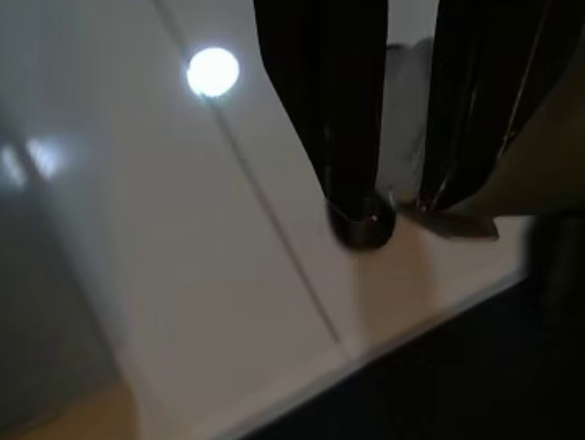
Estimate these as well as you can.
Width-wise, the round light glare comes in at 2.2in.
